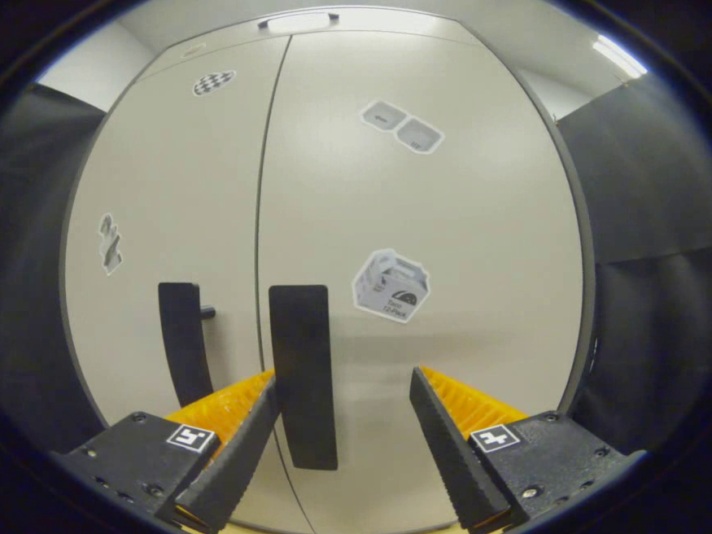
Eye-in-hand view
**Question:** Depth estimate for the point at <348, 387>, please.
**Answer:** Around 14.8 centimetres.

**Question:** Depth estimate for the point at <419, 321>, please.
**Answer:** Around 15.1 centimetres.

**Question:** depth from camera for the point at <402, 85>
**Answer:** Around 16.1 centimetres.

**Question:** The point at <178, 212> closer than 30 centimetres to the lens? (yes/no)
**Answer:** Yes.

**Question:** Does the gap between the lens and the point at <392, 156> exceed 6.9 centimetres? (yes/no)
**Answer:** Yes.

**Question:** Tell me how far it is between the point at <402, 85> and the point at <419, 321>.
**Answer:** Around 20.4 centimetres.

